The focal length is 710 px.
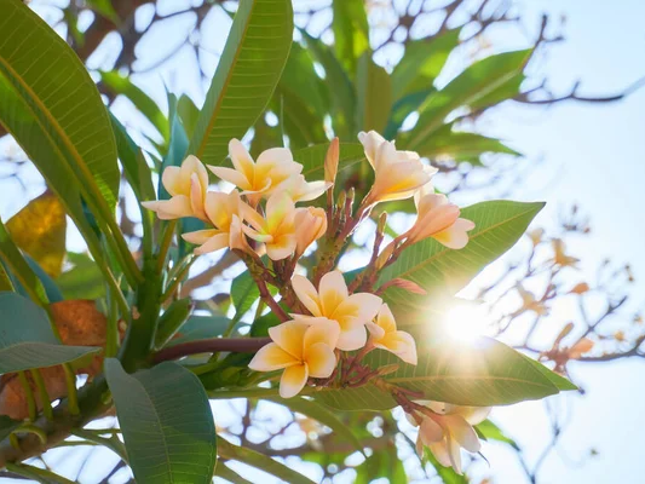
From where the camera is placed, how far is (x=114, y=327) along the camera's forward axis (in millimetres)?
858

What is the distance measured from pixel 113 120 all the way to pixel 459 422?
58cm

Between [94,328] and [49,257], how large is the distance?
277 mm

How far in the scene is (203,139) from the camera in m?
0.78

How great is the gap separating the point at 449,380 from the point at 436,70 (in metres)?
1.24

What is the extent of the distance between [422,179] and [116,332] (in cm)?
43

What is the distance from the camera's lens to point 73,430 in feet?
2.64

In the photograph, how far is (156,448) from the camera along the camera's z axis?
21.8 inches

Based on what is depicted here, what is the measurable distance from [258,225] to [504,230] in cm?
34

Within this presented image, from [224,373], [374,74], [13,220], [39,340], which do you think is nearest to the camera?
[39,340]

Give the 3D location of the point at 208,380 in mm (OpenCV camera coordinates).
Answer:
(-126, 154, 791)

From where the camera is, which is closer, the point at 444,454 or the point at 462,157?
the point at 444,454

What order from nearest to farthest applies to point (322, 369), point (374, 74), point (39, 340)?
point (322, 369), point (39, 340), point (374, 74)

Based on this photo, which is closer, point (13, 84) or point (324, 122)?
point (13, 84)

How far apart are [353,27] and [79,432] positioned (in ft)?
4.06

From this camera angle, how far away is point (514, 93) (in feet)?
5.72

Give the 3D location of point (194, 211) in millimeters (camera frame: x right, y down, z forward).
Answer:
(-109, -26, 604)

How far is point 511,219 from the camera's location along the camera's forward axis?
31.6 inches

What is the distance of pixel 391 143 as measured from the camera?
69 cm

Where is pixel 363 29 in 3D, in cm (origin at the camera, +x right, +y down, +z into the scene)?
(10, -51, 172)

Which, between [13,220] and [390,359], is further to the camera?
[13,220]

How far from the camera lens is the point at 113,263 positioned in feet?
3.30

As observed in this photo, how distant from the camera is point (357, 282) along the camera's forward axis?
64 cm
